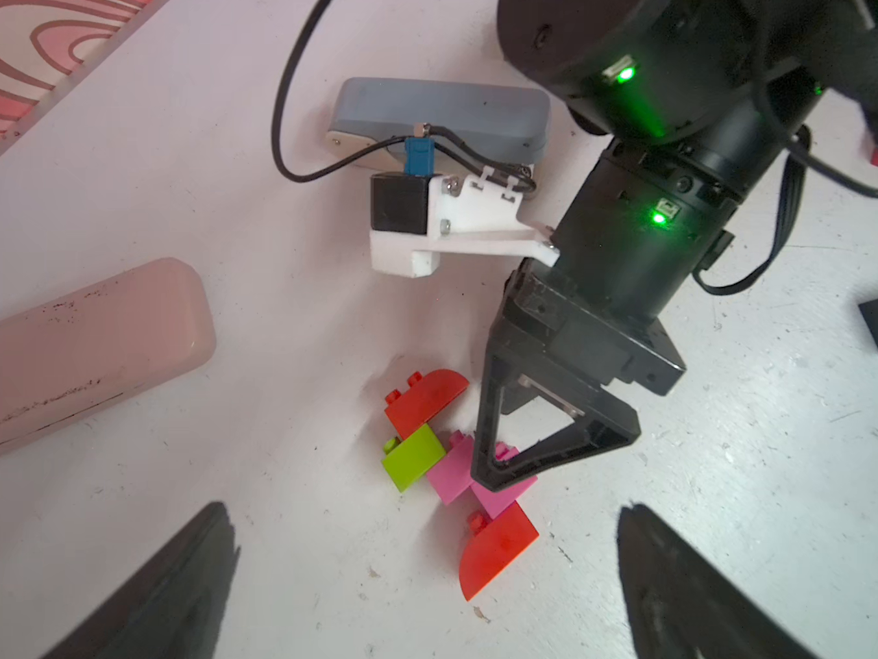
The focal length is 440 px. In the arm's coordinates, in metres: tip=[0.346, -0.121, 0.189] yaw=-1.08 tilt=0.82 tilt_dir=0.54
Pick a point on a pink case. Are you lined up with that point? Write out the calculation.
Pink case: at (78, 354)
Where the gripper would land if lowered vertically: (432, 482)
Gap right in the picture: about -0.212 m
Gap up in the picture: about 0.067 m
Picture right, in the arm's axes = (cos(yaw), sin(yaw)) = (cos(-1.08), sin(-1.08)) = (0.471, -0.882)
Picture up, in the arm's axes = (-sin(yaw), cos(yaw)) = (0.882, 0.471)
Move = gap right * picture right + gap up * picture up = -0.212 * (0.471, -0.882) + 0.067 * (0.882, 0.471) = (-0.041, 0.219) m
Target = tip + move = (0.346, -0.121) + (-0.041, 0.219) = (0.305, 0.098) m
Length of the move = sqrt((-0.041)^2 + 0.219^2) = 0.223 m
Lined up (within 0.02 m)? 0.223 >= 0.02, so no
